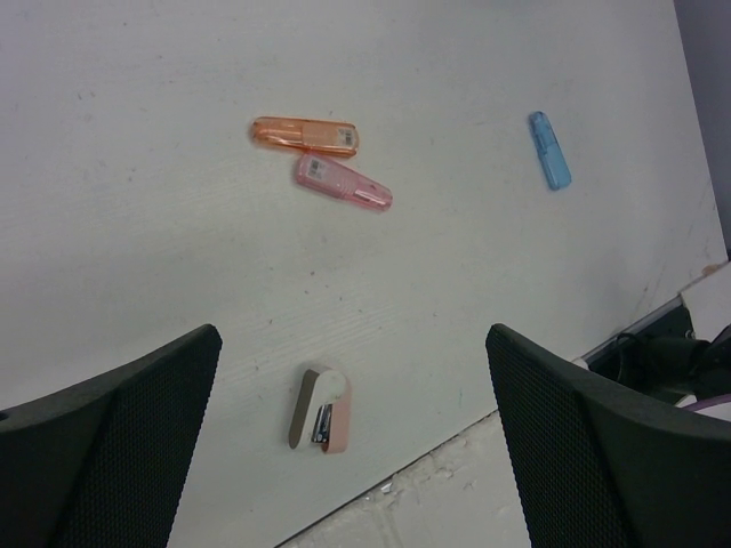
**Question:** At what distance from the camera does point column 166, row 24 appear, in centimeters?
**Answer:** The depth is 31.1cm.

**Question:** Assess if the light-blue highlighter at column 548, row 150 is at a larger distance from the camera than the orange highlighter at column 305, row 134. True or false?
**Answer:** True

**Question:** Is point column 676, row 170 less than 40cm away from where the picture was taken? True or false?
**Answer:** False

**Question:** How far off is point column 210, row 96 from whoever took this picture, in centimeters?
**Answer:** Roughly 32.4cm from the viewpoint.

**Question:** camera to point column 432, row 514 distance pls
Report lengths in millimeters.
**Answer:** Somewhere near 395mm.

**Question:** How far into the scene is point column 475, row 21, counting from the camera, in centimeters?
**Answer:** Roughly 44.0cm.

